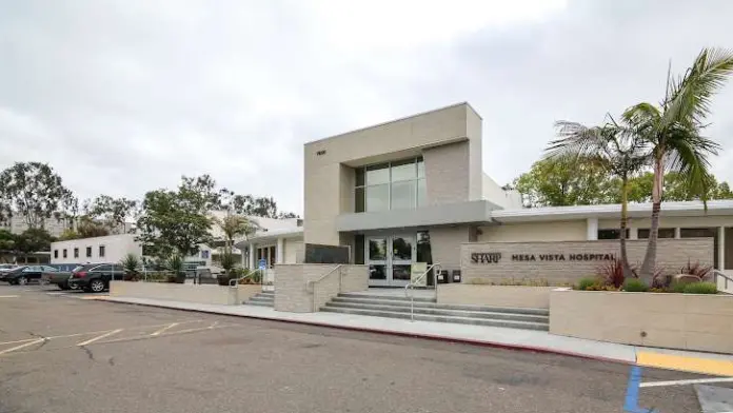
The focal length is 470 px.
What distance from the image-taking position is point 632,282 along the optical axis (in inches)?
409

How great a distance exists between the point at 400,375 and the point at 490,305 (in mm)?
6642

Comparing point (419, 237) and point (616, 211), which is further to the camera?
point (419, 237)

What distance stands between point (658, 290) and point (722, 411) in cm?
519

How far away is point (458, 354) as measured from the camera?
8.91m

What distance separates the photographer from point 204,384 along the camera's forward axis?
654cm

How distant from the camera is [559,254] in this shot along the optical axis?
13219 millimetres

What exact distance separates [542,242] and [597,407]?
8.25 meters

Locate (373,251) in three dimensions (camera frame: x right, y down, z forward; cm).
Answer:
(30, 197, 2084)

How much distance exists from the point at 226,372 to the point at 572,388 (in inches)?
198

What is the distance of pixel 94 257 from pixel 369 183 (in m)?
37.4

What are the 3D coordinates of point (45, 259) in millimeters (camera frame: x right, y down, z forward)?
(-46057, 7638, 68062)

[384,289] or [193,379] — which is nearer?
[193,379]

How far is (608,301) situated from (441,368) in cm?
487

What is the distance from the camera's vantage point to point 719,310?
9211 mm

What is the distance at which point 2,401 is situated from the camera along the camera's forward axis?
5.73 metres

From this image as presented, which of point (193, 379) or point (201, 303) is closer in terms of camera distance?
point (193, 379)

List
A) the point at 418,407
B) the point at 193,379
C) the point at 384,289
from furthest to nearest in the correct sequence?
the point at 384,289
the point at 193,379
the point at 418,407

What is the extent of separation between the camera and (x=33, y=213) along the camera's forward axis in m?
72.4

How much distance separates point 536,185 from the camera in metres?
35.9

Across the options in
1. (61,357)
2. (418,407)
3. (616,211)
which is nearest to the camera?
(418,407)

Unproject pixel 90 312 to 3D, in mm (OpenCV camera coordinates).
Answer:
(-9753, 3734, 16719)

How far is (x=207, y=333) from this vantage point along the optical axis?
11617 mm
